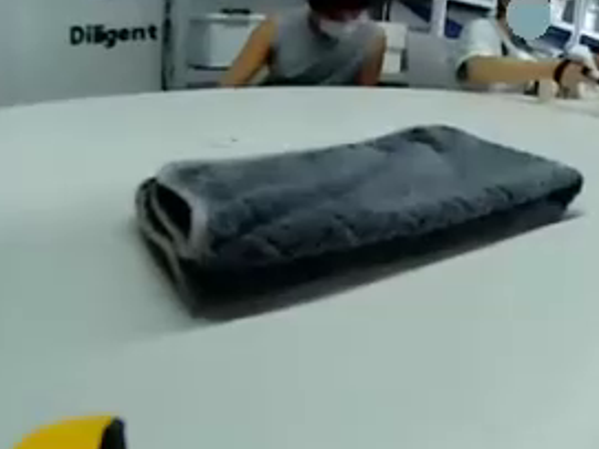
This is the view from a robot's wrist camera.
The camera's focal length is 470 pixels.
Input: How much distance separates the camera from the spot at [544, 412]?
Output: 16.7 centimetres.
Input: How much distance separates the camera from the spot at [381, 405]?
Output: 18.1 centimetres.
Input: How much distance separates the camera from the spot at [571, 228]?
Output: 36.4 centimetres.
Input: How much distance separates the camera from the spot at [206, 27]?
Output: 232.9 centimetres.
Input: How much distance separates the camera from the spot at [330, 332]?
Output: 23.1 centimetres.
